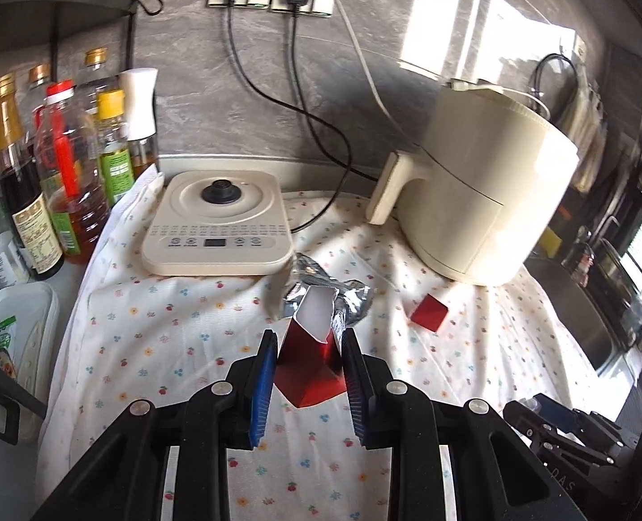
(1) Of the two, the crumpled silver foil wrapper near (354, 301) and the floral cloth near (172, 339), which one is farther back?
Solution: the crumpled silver foil wrapper
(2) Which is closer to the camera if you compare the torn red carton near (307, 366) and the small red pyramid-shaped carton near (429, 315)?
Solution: the torn red carton
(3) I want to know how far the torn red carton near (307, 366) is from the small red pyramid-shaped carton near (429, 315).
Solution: 205 mm
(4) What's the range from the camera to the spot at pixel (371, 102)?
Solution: 398 mm
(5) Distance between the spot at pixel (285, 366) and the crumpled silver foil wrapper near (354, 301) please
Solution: 156 mm
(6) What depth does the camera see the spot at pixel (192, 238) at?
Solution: 278 mm
